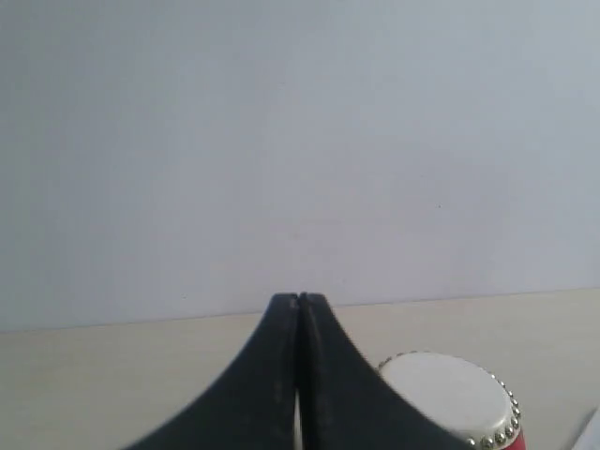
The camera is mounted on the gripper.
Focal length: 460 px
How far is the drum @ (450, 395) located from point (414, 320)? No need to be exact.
roughly 0.35 m

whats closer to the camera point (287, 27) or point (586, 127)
point (287, 27)

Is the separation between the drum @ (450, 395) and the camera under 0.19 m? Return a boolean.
false

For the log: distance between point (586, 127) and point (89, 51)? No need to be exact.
roughly 0.74 m

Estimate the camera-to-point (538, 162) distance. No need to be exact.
roughly 0.75 m

